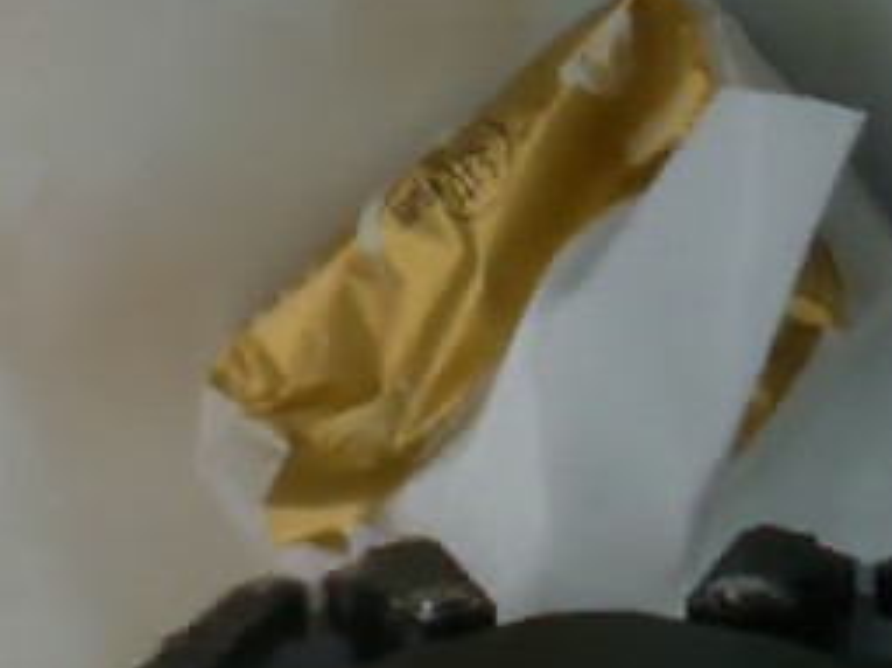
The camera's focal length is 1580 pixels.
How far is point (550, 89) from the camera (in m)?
0.328
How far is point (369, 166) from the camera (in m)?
0.362
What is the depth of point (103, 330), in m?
0.369
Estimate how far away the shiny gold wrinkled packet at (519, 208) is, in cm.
34.9
